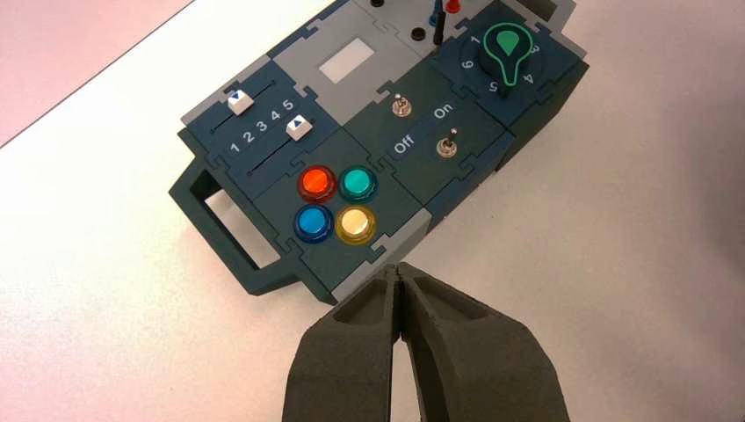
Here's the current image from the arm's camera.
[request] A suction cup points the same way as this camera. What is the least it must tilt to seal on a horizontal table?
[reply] About 17°.
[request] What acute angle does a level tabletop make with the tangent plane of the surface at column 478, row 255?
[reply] About 0°.
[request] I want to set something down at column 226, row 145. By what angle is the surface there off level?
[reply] About 1°.
